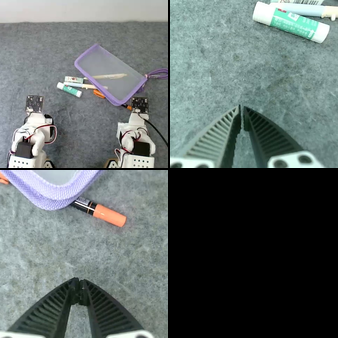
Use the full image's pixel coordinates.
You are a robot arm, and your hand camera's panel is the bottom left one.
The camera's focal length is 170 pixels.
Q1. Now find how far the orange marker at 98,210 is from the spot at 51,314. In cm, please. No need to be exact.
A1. distance from the spot at 51,314 to the orange marker at 98,210 is roughly 9cm

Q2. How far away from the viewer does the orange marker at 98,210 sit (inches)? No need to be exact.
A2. Relative to the camera, the orange marker at 98,210 sits at a depth of 6in.

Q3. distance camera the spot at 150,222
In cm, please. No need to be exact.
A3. The spot at 150,222 is at a depth of 15cm.

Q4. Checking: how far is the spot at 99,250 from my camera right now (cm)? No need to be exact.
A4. From where the picture was taken, the spot at 99,250 is about 15cm away.

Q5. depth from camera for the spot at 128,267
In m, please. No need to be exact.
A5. The z-distance from the camera to the spot at 128,267 is 0.15m.

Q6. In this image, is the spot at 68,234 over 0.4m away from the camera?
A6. Nope

